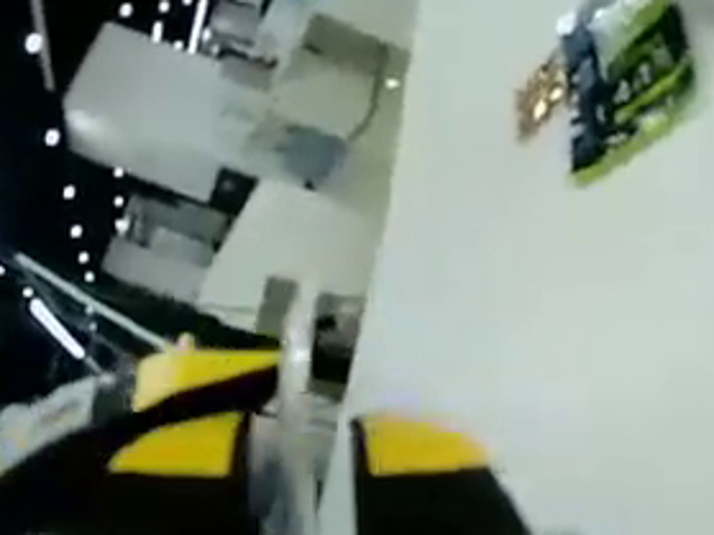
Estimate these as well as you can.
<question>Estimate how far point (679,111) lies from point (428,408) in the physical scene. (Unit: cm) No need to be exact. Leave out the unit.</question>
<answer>29</answer>
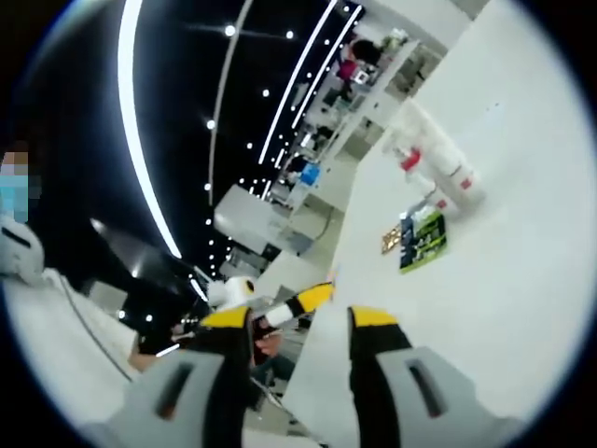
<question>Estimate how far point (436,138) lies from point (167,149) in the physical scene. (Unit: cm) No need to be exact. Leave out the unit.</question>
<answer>317</answer>
